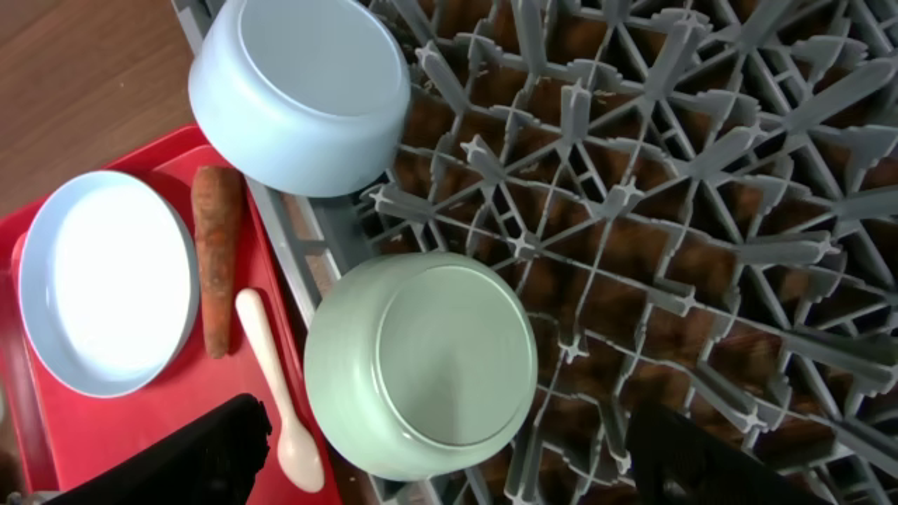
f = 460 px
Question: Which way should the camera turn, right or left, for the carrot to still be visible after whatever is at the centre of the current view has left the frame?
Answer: left

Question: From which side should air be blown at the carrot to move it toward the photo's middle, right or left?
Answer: left

